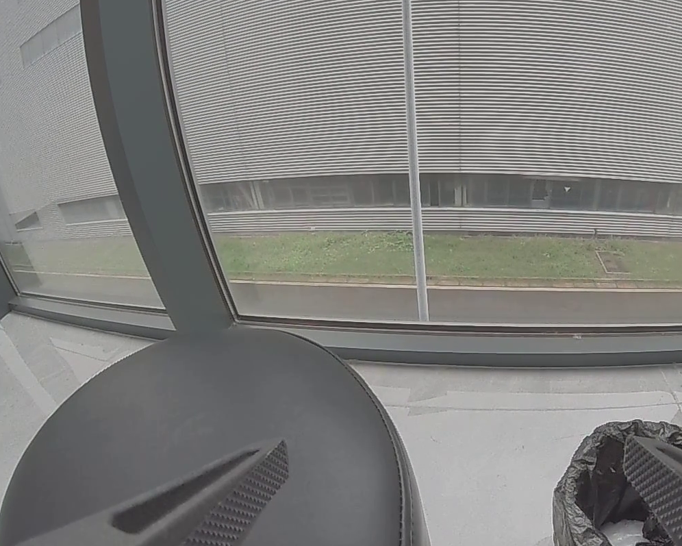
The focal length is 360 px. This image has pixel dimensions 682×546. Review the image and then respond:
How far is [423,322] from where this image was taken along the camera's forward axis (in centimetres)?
84.3

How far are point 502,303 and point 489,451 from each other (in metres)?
0.334

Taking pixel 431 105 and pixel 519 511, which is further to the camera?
pixel 431 105

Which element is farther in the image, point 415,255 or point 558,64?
point 415,255

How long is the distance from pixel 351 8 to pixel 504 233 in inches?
20.87

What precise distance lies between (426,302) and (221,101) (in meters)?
0.638

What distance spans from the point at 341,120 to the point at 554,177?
43.3 centimetres

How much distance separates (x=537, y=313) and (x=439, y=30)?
63.9cm

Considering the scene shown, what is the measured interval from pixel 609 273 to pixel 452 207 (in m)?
0.390

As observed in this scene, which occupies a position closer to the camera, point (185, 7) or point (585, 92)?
point (585, 92)

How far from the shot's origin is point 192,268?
869mm

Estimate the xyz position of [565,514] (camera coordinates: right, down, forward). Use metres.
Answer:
(0.214, 0.258, 0.274)

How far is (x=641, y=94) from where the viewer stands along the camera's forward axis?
44.2cm

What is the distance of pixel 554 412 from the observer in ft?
1.966

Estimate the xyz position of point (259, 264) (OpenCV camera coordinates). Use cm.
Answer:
(-20.3, -2.1, 90.9)

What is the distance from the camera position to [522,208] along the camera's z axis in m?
0.634

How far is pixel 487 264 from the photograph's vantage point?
0.718 metres

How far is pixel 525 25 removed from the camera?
0.471 m

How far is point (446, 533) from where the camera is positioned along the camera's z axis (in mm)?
474

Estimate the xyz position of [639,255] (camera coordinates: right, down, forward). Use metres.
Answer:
(0.633, -0.037, 0.584)

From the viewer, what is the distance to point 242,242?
892 millimetres
